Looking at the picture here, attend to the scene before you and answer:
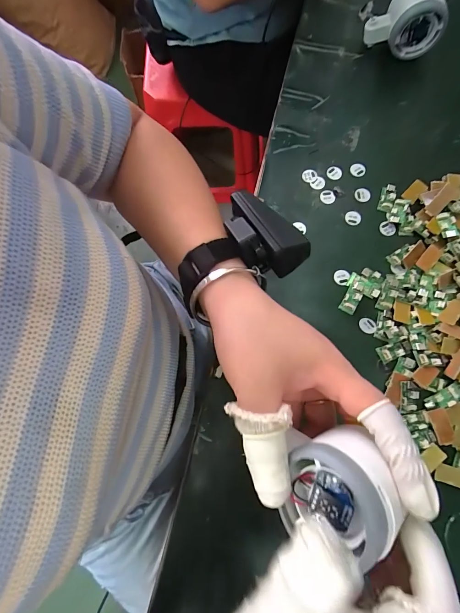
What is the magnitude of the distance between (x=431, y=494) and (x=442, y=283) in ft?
0.778

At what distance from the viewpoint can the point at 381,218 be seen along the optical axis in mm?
351

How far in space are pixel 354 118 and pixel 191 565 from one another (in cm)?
52.3

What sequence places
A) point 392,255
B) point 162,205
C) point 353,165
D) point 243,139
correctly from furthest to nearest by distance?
point 243,139 → point 353,165 → point 392,255 → point 162,205

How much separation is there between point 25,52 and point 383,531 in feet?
1.075

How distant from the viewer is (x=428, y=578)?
0.144 metres

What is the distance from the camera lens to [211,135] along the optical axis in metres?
1.162

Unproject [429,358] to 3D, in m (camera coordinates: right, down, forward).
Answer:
(0.187, 0.049, 0.291)

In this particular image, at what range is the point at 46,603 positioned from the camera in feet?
2.223

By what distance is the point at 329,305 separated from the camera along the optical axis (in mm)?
319

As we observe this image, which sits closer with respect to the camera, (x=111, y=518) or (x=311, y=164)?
(x=111, y=518)

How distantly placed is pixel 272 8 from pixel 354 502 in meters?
0.845

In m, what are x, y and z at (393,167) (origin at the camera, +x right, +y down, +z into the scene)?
(0.193, -0.164, 0.366)

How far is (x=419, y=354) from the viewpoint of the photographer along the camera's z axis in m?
0.292

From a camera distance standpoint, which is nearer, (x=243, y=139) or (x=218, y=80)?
(x=218, y=80)

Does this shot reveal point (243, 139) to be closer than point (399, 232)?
No

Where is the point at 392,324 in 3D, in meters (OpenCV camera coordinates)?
(0.160, 0.017, 0.305)

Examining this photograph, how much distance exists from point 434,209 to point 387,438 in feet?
0.941

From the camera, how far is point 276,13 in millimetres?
640

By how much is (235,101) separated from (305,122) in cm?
47.5

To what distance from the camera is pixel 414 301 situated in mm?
314

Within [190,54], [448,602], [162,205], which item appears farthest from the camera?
[190,54]

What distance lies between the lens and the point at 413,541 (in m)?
0.155
